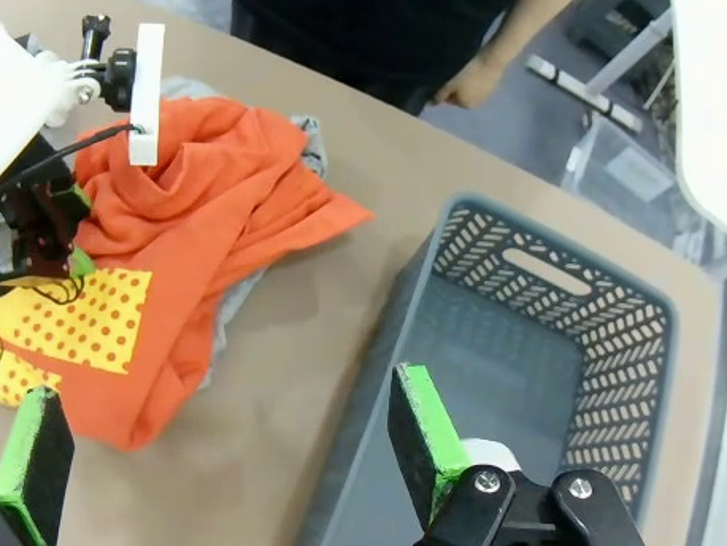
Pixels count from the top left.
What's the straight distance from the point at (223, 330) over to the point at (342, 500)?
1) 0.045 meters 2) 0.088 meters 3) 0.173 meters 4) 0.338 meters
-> 3)
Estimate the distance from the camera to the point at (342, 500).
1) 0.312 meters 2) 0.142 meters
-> 1)
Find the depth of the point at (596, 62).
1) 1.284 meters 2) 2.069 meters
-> 2)
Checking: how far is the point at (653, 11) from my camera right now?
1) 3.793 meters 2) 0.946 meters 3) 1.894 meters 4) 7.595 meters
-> 3)
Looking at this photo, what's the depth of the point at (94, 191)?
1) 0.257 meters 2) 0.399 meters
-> 2)
